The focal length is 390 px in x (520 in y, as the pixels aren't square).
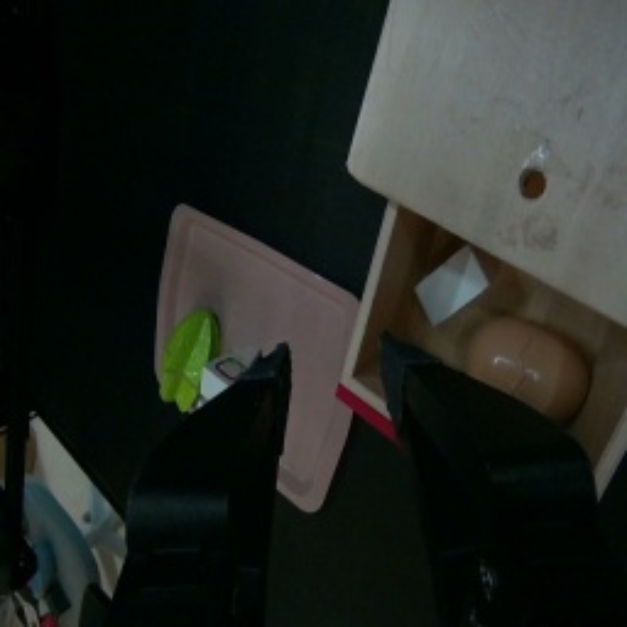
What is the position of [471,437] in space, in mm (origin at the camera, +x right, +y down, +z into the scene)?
(32, 20, 80)

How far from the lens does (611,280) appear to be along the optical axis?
0.459 ft

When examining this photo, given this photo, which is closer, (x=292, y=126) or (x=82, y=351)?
(x=292, y=126)

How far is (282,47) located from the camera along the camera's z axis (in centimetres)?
31.9

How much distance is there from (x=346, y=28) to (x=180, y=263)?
0.234m

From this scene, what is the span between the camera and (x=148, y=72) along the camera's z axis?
0.413 meters

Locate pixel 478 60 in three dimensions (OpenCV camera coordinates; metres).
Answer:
(0.066, -0.076, 0.154)

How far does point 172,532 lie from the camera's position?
0.229ft

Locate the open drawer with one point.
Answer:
(451, 341)

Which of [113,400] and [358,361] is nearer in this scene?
[358,361]

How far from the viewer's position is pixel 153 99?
41.2cm

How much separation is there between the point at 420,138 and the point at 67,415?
593 mm

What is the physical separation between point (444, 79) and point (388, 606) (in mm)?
282

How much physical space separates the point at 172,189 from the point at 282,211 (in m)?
0.147

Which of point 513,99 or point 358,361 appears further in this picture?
point 358,361

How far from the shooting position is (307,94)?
0.309 meters

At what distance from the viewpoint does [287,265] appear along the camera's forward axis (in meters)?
0.328

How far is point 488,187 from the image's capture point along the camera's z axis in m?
0.157
